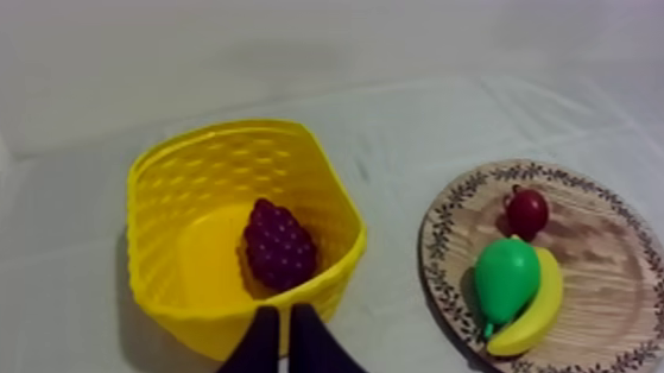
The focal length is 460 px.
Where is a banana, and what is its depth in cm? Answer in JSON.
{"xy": [532, 323], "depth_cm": 35.5}
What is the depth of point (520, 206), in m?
0.447
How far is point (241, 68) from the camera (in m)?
0.659
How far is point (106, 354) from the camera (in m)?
0.425
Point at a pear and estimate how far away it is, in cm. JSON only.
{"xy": [504, 276], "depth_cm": 37.5}
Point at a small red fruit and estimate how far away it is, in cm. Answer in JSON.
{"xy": [526, 212], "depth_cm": 44.2}
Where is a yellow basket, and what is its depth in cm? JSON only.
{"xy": [153, 190], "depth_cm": 47.4}
